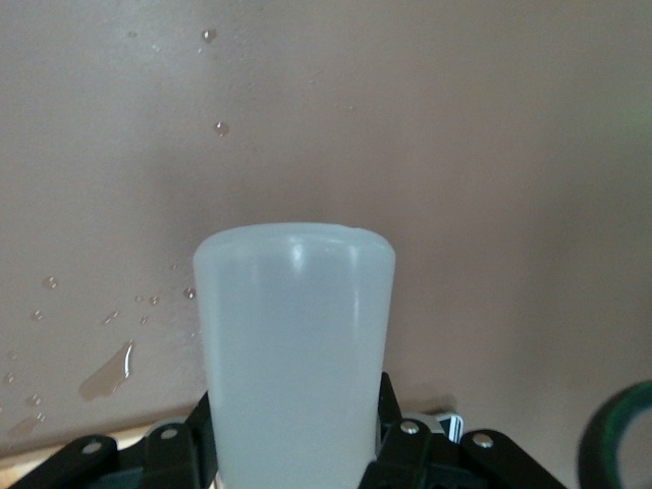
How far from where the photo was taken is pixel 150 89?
289 mm

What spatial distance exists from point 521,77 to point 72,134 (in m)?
0.39

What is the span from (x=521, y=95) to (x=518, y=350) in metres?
0.32

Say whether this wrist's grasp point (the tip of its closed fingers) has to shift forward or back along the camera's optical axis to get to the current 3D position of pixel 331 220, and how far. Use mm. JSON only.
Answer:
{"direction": "forward", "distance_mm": 204}

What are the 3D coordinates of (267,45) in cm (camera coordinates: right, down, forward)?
(-4.7, -15.5, 30.2)

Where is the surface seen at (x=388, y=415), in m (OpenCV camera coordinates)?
(0.019, 0.054, 0.125)

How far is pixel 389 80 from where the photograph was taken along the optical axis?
340 mm

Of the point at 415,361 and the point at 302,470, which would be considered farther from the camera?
the point at 415,361

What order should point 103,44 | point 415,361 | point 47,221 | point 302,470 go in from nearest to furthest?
1. point 302,470
2. point 103,44
3. point 47,221
4. point 415,361

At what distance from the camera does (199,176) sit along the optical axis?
32.0 centimetres

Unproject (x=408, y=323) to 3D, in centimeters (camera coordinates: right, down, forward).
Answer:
(8.9, 8.6, 43.8)

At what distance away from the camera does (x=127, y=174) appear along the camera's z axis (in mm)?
303

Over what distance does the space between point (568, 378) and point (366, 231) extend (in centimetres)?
42.4

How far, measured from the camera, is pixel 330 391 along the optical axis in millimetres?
120

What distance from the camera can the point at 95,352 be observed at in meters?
0.34

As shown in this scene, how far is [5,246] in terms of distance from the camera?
0.29 metres

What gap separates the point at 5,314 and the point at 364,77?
348 mm

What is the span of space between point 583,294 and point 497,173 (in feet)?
0.77

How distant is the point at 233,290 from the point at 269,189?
9.00 inches

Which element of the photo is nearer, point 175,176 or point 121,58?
point 121,58

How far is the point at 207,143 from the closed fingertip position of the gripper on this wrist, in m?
0.22

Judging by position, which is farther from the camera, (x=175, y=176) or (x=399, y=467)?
(x=175, y=176)

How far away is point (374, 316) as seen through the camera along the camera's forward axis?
0.12 meters

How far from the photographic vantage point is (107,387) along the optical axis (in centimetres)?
35.6

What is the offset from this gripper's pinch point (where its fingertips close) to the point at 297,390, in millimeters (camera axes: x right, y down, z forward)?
(2, -16, -44)

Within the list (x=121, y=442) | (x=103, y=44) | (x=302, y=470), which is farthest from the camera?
(x=121, y=442)

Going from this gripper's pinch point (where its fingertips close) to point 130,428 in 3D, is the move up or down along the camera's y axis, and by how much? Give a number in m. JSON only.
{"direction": "down", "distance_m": 0.115}
